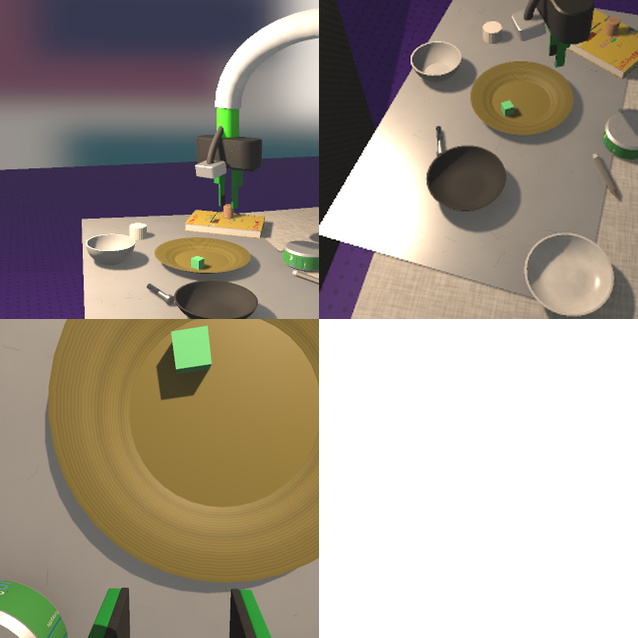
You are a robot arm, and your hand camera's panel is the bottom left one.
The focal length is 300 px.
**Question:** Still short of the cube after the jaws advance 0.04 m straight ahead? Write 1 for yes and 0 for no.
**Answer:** 1

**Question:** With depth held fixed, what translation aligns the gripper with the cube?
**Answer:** right: 0.01 m, up: 0.09 m

